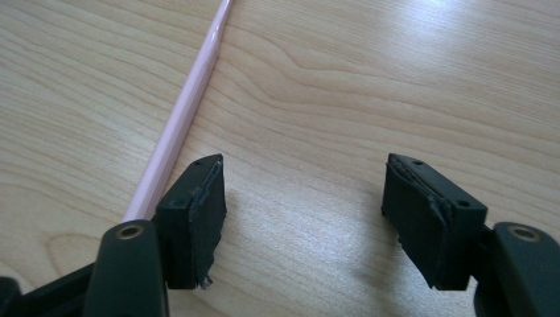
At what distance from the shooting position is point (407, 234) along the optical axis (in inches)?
3.12

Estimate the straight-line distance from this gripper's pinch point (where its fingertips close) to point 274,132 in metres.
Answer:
0.025

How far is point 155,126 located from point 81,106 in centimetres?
4.0

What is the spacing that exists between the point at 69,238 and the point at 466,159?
0.520ft

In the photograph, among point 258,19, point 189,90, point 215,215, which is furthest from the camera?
point 258,19

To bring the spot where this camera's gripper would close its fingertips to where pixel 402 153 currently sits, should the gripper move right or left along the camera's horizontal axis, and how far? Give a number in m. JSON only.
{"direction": "right", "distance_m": 0.043}

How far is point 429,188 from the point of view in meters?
0.072

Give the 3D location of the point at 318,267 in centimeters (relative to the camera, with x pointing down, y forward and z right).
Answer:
(3.8, 9.9, 1.4)

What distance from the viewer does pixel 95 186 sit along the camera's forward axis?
114 mm

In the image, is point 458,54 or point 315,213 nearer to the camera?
point 315,213

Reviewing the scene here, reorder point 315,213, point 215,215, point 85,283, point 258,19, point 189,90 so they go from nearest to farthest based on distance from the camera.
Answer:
point 85,283
point 215,215
point 315,213
point 189,90
point 258,19

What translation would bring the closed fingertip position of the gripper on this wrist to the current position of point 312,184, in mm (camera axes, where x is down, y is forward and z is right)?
(4, 2, 4)

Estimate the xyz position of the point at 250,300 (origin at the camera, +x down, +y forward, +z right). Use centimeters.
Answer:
(4.7, 9.4, -1.0)

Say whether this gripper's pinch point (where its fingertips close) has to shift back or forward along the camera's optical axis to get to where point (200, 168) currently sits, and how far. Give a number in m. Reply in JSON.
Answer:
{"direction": "back", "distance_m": 0.030}

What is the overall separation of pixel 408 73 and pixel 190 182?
0.122m

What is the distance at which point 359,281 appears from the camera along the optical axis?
96mm

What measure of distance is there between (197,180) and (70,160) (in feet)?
0.264

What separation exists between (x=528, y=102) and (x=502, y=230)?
0.353 feet

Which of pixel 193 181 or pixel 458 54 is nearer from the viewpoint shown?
pixel 193 181

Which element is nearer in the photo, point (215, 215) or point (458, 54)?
point (215, 215)

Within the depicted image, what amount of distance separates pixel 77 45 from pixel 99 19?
2.4 centimetres

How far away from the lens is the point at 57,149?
123 mm

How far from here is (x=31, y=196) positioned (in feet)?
0.369

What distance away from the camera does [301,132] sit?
0.127m

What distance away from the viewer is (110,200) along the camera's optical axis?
0.365ft

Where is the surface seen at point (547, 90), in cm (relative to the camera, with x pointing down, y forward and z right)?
(-3.2, 13.7, 12.9)

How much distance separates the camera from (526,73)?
14.3cm
